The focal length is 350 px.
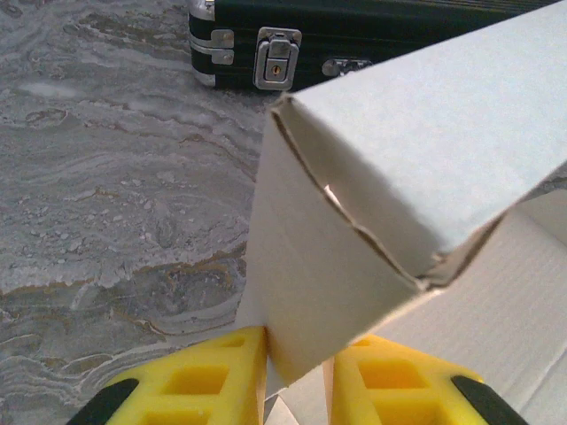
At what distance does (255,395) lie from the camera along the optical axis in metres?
0.069

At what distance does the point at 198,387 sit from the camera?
72 mm

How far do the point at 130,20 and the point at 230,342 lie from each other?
0.291 meters

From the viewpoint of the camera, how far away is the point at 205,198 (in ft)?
0.621

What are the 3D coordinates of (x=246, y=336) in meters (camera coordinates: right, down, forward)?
(-0.010, 0.029, 0.082)

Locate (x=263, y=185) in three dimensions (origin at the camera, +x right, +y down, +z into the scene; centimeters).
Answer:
(-0.5, -0.5, 6.5)

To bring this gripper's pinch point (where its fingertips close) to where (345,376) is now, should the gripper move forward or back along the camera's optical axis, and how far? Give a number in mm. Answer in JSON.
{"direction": "back", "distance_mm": 29}

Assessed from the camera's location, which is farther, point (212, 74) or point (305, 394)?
point (212, 74)

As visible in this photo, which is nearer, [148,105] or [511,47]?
[511,47]

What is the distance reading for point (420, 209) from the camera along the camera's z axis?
0.042 meters

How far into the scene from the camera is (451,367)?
2.60 inches

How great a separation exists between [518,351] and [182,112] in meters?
0.227

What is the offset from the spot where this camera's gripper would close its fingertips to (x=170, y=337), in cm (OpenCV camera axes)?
(-5.1, 1.8, 5.3)

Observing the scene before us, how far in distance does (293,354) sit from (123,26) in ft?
0.959

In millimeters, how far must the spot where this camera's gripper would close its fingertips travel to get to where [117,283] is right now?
100

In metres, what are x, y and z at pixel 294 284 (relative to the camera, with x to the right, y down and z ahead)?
(0.001, 0.014, 0.067)

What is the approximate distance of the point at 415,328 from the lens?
161mm

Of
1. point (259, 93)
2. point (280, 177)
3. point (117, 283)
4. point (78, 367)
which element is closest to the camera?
point (280, 177)

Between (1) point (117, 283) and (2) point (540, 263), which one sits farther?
(2) point (540, 263)

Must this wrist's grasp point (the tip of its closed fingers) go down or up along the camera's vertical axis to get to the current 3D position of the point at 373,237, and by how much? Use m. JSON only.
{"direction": "up", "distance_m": 0.032}

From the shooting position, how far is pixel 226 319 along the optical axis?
0.506 feet

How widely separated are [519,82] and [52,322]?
0.573 feet

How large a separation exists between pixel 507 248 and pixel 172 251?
181mm

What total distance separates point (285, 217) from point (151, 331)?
11.3 cm

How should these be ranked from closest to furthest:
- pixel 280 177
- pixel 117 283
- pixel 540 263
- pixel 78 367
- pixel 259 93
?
pixel 280 177, pixel 78 367, pixel 117 283, pixel 540 263, pixel 259 93

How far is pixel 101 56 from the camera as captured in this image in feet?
0.801

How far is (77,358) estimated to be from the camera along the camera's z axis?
0.136m
